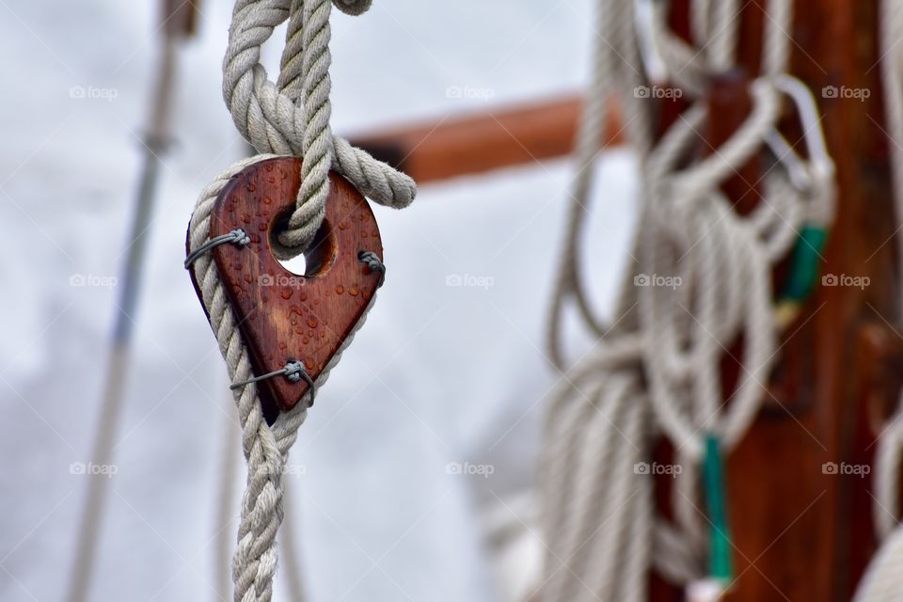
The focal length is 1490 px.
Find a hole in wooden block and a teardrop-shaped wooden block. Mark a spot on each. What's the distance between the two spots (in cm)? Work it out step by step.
Hole in wooden block: at (312, 253), depth ≈ 74.3 cm
Teardrop-shaped wooden block: at (284, 293), depth ≈ 72.2 cm
Gap in the image plane ≈ 2.3 cm
Depth gap = 74.3 − 72.2 = 2.1 cm
Total distance = √(gap in the image plane² + depth gap²) = √(2.3² + 2.1²) = 3.1 cm
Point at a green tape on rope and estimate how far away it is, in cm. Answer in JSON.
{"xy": [716, 512], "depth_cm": 128.2}
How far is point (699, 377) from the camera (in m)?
1.264
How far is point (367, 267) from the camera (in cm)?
74.0
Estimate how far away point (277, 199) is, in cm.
71.5
